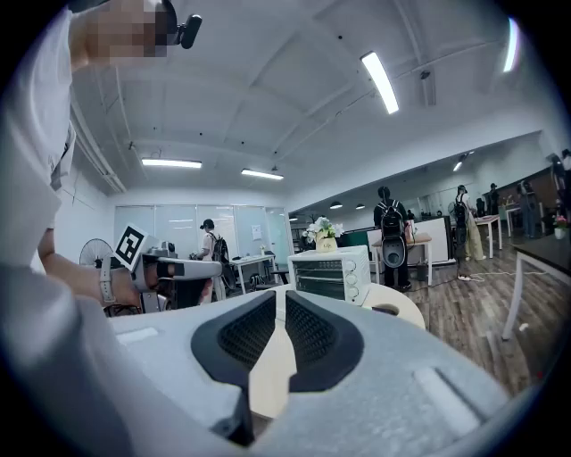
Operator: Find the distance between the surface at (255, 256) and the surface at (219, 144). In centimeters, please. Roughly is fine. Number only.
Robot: 324
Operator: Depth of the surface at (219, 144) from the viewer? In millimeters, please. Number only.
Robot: 3071
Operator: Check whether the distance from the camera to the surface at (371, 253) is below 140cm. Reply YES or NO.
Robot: NO
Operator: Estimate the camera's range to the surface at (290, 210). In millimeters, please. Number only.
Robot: 5236
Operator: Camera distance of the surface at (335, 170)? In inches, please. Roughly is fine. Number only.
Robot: 145
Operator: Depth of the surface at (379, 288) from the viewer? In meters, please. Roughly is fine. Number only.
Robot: 0.66
